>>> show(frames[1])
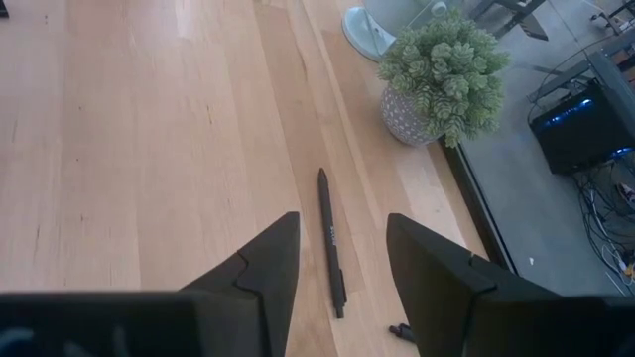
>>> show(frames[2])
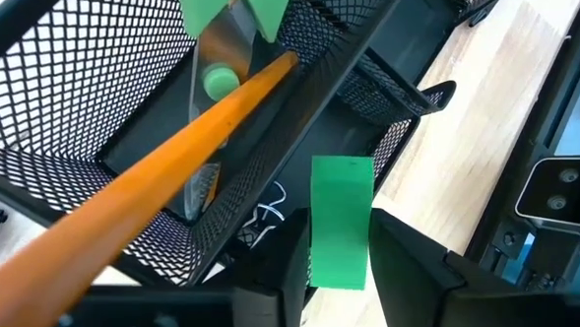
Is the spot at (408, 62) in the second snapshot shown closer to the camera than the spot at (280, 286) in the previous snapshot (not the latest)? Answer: No
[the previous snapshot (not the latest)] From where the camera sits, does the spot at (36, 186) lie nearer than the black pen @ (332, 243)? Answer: Yes
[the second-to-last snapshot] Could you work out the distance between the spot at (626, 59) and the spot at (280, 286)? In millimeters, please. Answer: 3281
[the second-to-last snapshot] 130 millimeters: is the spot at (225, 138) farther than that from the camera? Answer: Yes
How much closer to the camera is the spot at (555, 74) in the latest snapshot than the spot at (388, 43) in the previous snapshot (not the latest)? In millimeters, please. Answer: 211
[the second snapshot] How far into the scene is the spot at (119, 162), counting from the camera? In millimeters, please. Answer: 149
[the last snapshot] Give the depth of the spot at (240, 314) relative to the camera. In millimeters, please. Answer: 48
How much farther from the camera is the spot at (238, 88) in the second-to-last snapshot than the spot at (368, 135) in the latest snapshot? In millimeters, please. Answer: 151
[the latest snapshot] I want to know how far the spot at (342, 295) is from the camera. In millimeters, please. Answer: 176
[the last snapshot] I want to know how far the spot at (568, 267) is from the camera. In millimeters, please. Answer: 167
